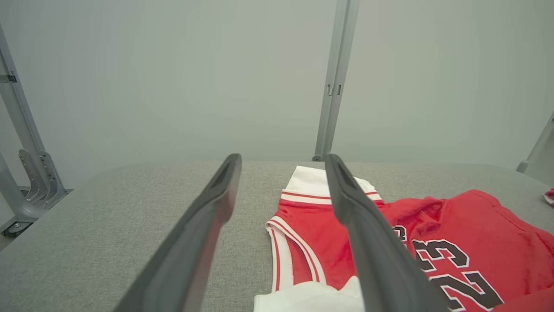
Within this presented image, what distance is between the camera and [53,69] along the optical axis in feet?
1.997

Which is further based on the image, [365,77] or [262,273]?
[365,77]

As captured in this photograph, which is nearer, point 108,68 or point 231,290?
point 231,290

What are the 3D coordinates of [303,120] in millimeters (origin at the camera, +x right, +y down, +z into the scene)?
(92, -107, 758)

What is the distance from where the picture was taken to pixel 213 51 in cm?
63.8

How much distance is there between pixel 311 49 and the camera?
2.170ft

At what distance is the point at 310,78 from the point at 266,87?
14.9cm

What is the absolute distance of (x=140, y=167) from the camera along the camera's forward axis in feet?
1.451

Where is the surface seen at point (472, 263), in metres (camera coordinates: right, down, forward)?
(0.246, 0.144, 0.255)

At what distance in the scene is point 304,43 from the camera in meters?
0.652

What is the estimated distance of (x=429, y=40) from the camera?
688 millimetres

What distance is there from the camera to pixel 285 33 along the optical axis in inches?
25.01

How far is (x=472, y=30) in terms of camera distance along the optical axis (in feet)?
2.234

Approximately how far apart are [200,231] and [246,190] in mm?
309

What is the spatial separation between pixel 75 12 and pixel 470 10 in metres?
1.208

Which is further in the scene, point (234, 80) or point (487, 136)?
point (487, 136)

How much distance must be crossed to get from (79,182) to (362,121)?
110.5 cm
